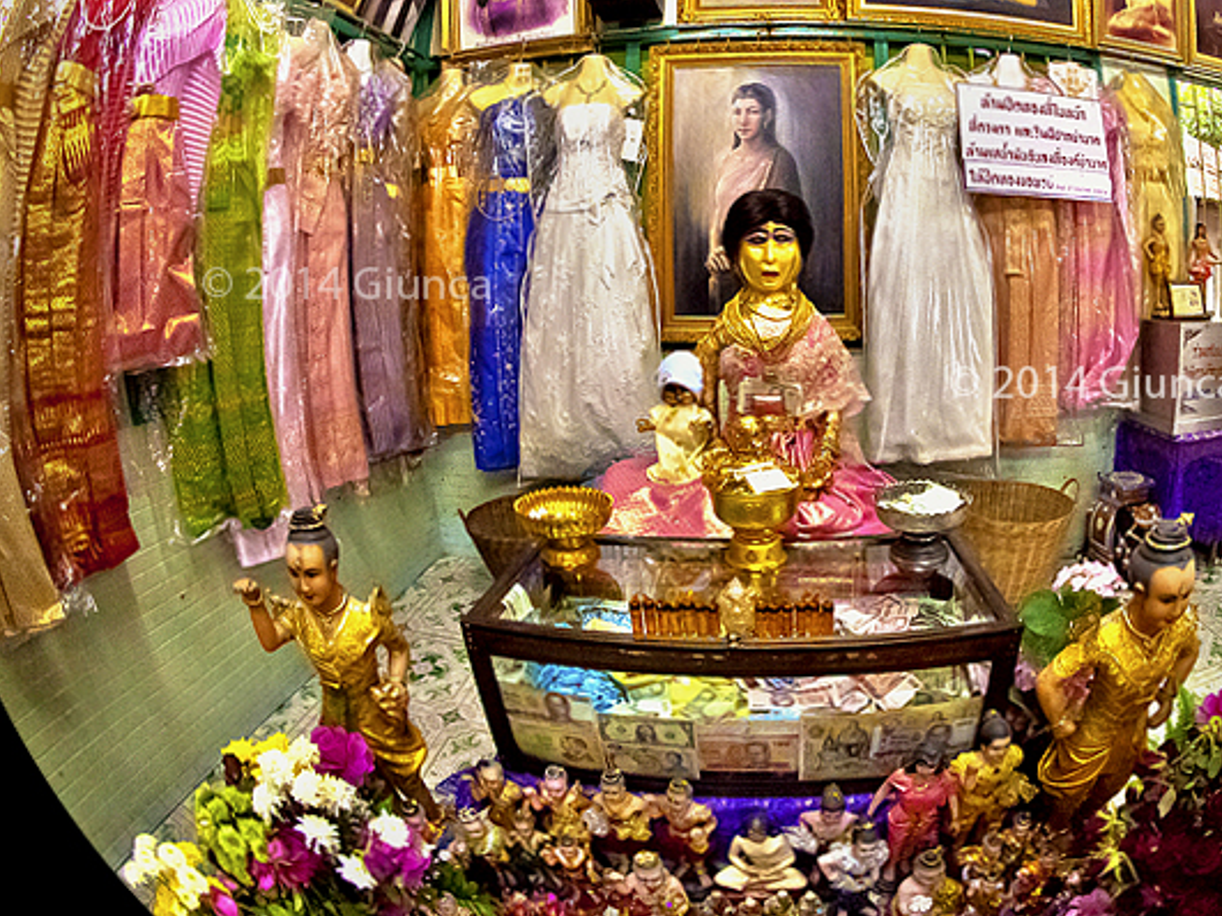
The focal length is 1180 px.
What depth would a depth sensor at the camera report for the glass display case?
Close to 7.8 ft.
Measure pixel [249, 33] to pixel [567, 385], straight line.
Roughly 3.2 ft.
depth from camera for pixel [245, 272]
I'd estimate 8.0 ft.
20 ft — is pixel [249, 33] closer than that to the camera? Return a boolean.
True
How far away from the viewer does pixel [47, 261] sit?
It's roughly 8.0 ft from the lens.
